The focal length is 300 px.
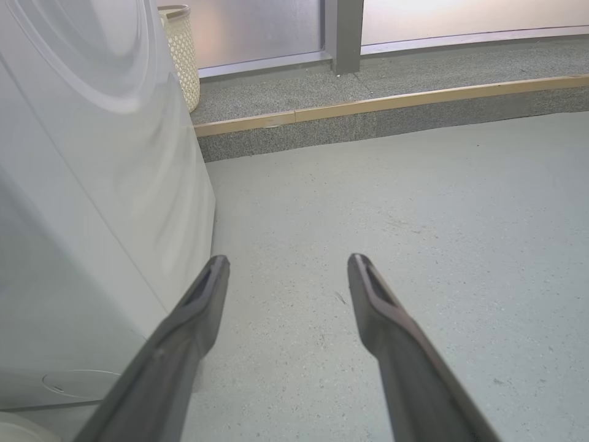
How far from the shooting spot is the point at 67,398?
14.74 inches

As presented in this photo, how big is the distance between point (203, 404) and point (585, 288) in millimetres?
645

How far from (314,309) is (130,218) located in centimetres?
33.1

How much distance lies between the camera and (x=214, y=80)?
3.201ft

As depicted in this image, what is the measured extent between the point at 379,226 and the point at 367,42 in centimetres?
76.2

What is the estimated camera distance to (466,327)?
0.474m

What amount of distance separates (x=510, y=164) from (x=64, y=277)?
0.932 meters

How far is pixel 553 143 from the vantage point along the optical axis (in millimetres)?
823

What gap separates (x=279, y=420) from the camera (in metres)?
0.397

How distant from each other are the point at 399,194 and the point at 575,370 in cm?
43.6

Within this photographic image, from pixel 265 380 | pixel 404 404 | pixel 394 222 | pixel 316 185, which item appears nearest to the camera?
pixel 404 404

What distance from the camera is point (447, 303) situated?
19.99 inches

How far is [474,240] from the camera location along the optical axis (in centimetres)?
60.3

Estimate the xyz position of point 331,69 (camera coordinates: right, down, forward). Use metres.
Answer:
(0.123, -0.509, 1.010)

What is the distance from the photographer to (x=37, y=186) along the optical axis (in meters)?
0.180

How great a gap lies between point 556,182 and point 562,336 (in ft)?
1.411

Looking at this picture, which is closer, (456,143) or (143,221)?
(143,221)

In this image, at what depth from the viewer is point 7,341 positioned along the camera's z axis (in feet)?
0.872

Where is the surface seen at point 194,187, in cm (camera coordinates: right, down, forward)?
(-18.2, -6.1, 54.7)

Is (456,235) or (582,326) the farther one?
(456,235)

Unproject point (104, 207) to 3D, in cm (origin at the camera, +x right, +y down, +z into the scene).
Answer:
(-16.2, -1.1, 25.1)

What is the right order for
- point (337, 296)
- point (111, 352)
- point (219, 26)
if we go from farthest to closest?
point (219, 26), point (337, 296), point (111, 352)

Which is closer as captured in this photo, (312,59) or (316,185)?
(316,185)
